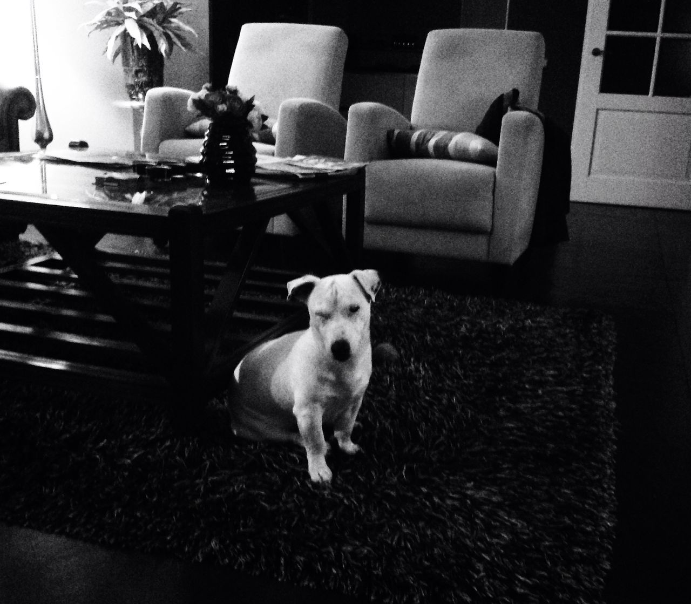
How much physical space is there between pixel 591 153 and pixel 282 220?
3.06 meters

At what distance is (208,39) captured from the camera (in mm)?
4648

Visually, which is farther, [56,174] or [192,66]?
[192,66]

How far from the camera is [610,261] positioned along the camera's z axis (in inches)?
125

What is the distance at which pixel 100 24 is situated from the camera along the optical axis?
4.22m

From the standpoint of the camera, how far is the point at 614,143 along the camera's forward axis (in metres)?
4.96

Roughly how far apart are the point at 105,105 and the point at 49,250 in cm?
244

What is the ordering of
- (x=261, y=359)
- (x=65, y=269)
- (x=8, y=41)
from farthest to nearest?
(x=8, y=41)
(x=65, y=269)
(x=261, y=359)

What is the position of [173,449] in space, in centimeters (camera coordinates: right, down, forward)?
(-31, 27, 128)

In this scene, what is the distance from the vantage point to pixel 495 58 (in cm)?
309

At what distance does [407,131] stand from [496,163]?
404mm

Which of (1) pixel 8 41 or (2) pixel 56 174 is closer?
(2) pixel 56 174

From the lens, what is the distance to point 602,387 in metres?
1.67

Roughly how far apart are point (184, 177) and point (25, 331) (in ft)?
1.73

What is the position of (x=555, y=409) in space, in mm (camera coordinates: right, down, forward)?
(458, 234, 1540)

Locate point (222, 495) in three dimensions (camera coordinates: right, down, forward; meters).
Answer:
(-0.20, 0.31, 1.15)

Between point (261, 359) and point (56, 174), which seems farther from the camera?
point (56, 174)

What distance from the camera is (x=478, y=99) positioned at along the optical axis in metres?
3.10

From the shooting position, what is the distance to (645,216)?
180 inches

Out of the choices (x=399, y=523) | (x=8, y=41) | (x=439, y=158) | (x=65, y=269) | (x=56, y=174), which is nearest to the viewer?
(x=399, y=523)

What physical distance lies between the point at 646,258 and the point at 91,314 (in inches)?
99.9

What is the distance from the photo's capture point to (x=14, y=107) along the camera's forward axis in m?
2.94

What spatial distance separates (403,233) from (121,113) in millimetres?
2965
